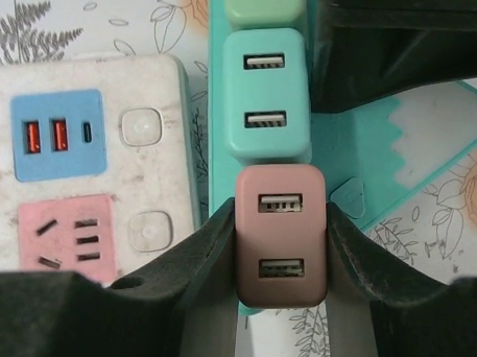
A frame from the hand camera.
Teleop here, how wide is the brownish-pink USB plug so I can set the jaws?
Answer: Probably around 2.5 centimetres.
Sanity check: how long is the brownish-pink USB plug really?
Answer: That's around 4.0 centimetres.
